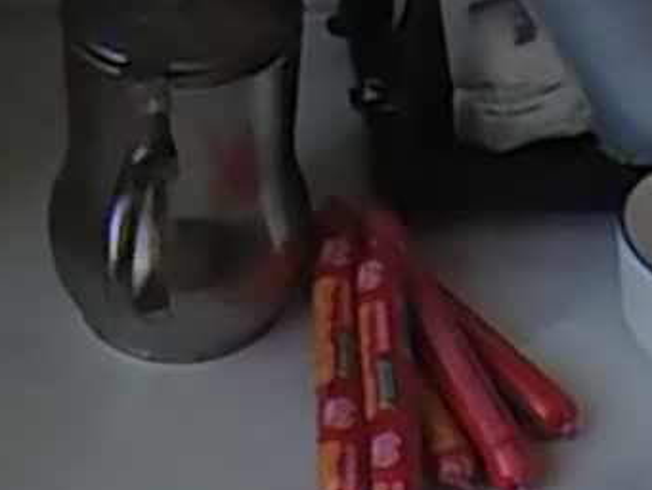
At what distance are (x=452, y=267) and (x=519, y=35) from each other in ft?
0.39

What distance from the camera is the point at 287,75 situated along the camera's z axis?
60.5 cm

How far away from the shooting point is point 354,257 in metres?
0.67

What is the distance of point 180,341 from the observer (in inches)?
26.17

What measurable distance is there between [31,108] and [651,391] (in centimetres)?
39.6

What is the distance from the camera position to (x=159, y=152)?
0.59 meters

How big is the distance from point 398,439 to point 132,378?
134 millimetres

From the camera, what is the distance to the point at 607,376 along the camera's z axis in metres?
0.77

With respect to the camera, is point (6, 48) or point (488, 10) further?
point (6, 48)

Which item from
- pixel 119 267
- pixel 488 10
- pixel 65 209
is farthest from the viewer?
pixel 488 10

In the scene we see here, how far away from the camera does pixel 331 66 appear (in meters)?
0.86

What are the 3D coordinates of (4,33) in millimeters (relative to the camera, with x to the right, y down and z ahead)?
(-189, -124, 852)

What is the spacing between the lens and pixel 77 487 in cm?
61.8

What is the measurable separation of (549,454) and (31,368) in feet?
0.77

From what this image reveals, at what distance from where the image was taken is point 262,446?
0.63 m

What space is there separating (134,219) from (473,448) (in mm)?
174

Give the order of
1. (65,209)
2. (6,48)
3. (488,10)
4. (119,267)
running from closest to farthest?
(119,267) → (65,209) → (488,10) → (6,48)

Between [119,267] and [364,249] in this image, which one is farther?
[364,249]

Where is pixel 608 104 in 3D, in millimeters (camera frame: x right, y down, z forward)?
(139, -69, 727)

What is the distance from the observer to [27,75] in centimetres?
85.4

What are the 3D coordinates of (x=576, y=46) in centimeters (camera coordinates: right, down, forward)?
(12.1, -9.5, 71.5)

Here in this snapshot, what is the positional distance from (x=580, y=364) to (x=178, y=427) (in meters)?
0.23
